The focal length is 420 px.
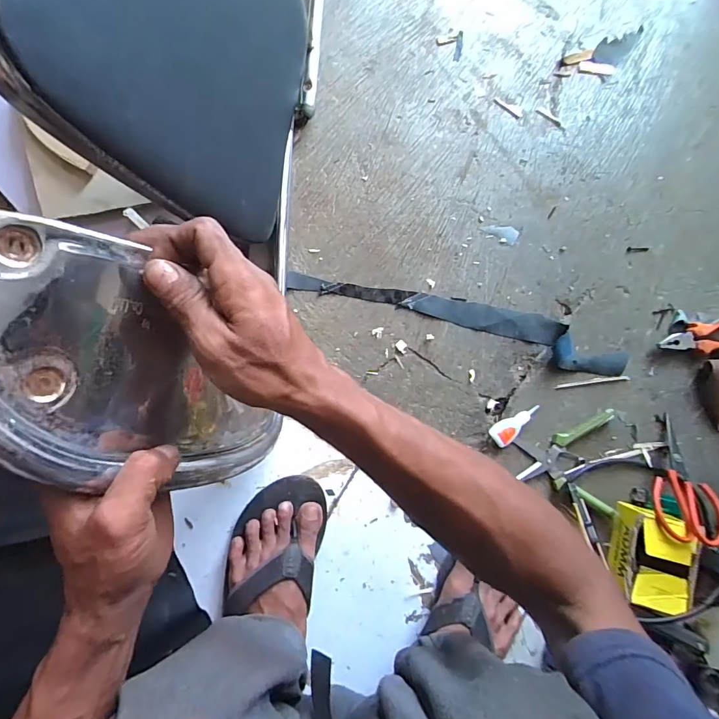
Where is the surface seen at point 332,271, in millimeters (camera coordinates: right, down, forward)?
(-40, -133, 608)

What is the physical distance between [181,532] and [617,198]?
78.6 centimetres

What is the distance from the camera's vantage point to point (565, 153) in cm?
62.8

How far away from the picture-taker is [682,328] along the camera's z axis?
24.40 inches

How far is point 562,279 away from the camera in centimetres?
62.2

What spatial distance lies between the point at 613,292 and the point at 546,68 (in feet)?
1.24

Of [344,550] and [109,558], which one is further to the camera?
[344,550]

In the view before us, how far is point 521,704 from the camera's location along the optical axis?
213 mm

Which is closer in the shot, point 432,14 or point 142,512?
point 142,512

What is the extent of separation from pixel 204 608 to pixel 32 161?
643mm

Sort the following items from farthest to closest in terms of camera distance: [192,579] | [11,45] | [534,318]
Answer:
1. [534,318]
2. [192,579]
3. [11,45]

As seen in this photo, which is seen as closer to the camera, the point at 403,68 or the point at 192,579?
the point at 192,579

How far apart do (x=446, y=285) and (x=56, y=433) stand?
505 millimetres

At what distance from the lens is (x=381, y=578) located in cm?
58.1

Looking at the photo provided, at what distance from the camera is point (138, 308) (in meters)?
0.26

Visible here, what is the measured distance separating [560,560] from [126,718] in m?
0.26

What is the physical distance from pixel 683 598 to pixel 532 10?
2.973 ft

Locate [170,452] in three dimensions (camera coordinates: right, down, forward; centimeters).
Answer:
(-12.2, 5.9, 27.5)

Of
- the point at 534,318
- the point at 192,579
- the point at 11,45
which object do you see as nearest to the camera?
the point at 11,45

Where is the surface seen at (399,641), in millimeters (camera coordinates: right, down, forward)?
(53, 367, 580)

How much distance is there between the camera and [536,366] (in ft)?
2.04

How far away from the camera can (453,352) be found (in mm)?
613

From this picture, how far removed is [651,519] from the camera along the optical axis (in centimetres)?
57.2
